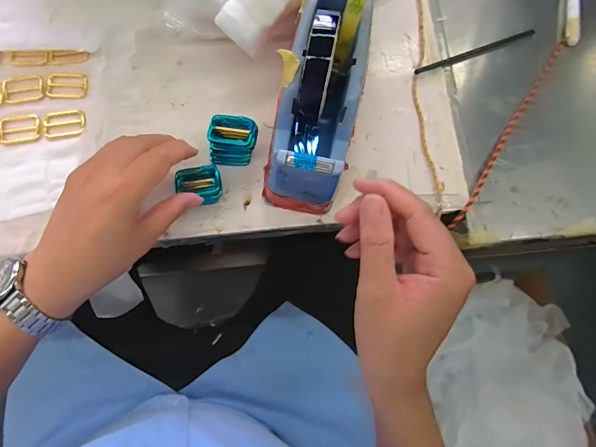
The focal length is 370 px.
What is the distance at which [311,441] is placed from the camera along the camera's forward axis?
16.29 inches

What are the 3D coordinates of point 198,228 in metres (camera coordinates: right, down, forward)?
(-0.105, 0.005, 0.380)

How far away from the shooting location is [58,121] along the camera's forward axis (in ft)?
1.265

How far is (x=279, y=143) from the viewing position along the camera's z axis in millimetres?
360

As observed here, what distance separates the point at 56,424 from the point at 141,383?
104 millimetres

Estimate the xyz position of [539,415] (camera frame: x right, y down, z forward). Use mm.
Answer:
(422, 340, 719)

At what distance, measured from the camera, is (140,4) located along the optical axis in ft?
1.370

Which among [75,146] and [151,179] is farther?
[75,146]

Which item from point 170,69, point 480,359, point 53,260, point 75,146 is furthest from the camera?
point 480,359

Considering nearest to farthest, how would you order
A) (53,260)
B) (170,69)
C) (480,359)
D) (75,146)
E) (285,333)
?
(53,260) → (75,146) → (170,69) → (285,333) → (480,359)

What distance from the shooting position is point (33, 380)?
434 millimetres

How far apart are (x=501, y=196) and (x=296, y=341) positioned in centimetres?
28.5

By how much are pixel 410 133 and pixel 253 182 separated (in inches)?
7.09

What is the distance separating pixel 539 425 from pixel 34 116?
92.1 centimetres

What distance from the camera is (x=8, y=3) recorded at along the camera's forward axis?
1.321 feet

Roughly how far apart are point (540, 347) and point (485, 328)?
0.315ft

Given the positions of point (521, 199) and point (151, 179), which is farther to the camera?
point (521, 199)

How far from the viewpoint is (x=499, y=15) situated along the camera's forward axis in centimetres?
57.8

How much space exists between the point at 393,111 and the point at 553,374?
0.629m

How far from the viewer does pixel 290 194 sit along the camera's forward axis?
1.175 feet

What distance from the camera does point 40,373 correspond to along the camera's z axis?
0.437 meters

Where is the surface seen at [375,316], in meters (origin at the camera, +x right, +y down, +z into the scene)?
(0.052, 0.064, 0.266)

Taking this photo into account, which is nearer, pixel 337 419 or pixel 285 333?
pixel 337 419
